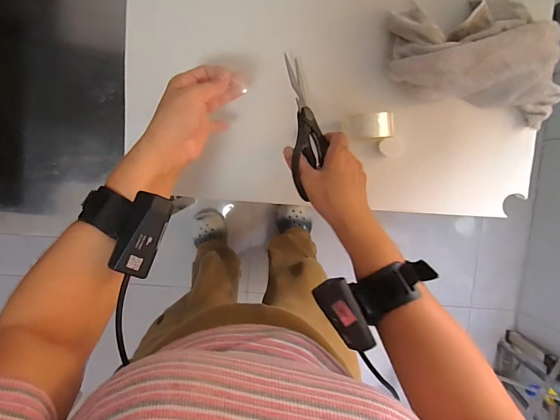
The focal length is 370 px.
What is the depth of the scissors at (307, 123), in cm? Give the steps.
Edges: (296, 58), (305, 202)
True size across the line of sight ≈ 17.2 cm
Apparent size = √((305 - 296)² + (202 - 58)²) = 144 px
Distance from the camera = focal length × true size / apparent size = 370 × 17.2 / 144 = 44.2 cm
